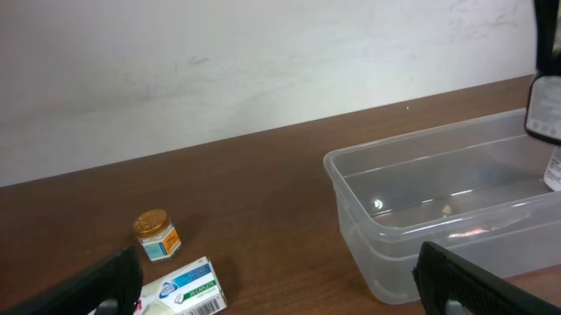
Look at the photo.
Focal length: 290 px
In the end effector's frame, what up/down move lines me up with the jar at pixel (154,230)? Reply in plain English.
The gripper's vertical error to the jar at pixel (154,230), expressed in its own frame, is 0.138 m down.
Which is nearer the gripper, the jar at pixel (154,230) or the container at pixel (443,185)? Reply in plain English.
If you compare the container at pixel (443,185) and the jar at pixel (154,230), the one nearest the gripper jaws is the jar.
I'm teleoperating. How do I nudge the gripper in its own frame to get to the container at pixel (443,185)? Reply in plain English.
In the end effector's own frame, reaching the container at pixel (443,185) takes a move of 0.197 m right, 0.109 m down and 0.225 m forward.
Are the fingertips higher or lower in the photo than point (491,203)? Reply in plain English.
In the photo, the fingertips appear lower than point (491,203).
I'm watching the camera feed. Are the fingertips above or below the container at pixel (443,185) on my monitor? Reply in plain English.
The fingertips appear below the container at pixel (443,185) in the 2D image.
